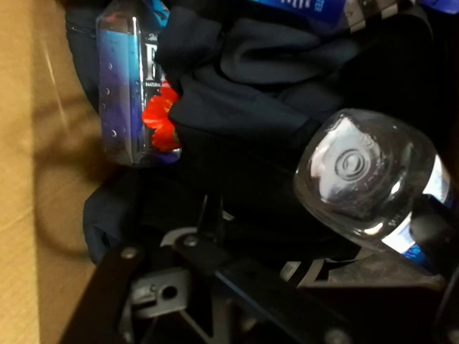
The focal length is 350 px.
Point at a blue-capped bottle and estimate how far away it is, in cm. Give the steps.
Location: (131, 22)
Opposite edges: (99, 85), (164, 80)
Size in the image = √((164 − 99)² + (85 − 80)²) = 65 px
Actual size ≈ 5.8 cm
Depth = focal length × actual size ÷ size in the image = 350 × 5.8 ÷ 65 = 31.2 cm
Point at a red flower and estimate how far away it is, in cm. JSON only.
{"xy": [154, 116], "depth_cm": 30.2}
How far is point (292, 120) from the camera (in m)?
0.240
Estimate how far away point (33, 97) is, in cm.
27.7
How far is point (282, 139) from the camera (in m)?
0.250
